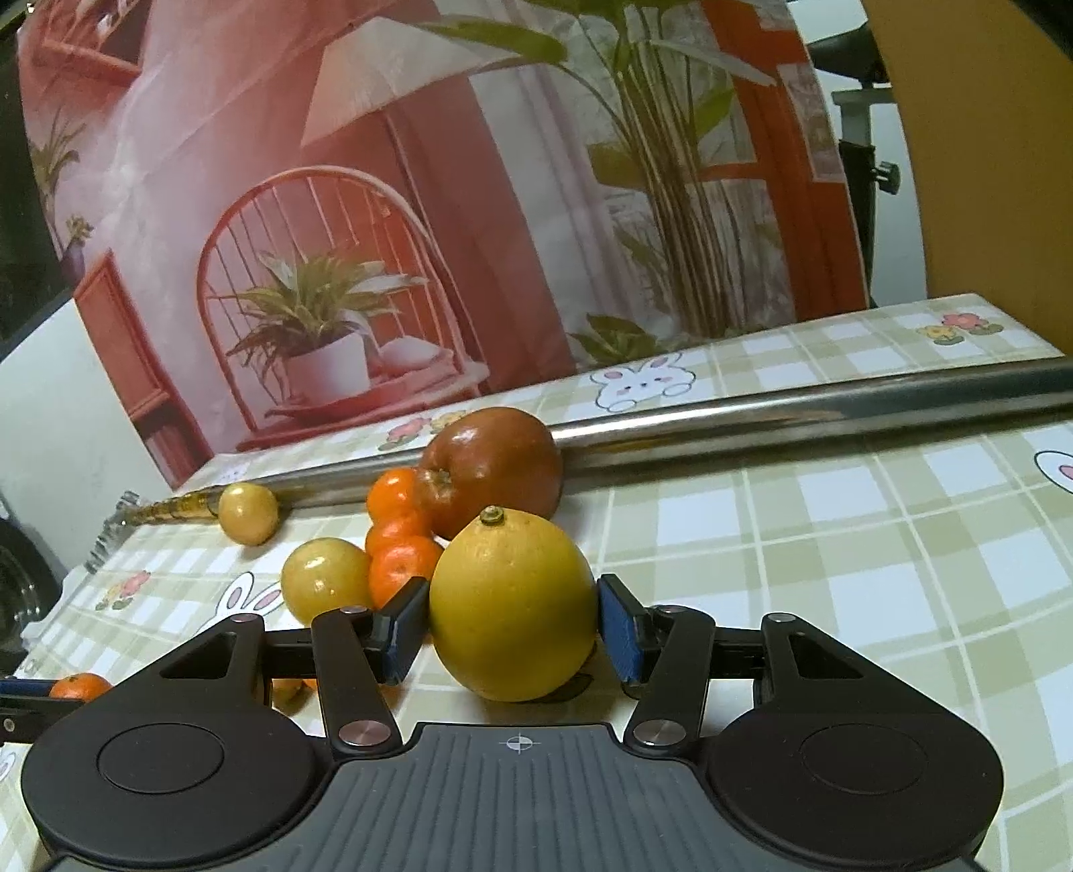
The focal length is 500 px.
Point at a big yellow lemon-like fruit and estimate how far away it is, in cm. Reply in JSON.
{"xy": [514, 604], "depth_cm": 11.8}
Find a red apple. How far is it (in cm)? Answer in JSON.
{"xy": [493, 463], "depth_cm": 21.0}
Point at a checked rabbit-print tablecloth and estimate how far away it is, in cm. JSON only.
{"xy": [839, 557], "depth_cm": 15.7}
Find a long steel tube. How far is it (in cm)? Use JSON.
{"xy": [805, 413], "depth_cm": 20.4}
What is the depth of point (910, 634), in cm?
11.8
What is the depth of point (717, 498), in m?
0.212
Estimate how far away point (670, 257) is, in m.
0.522
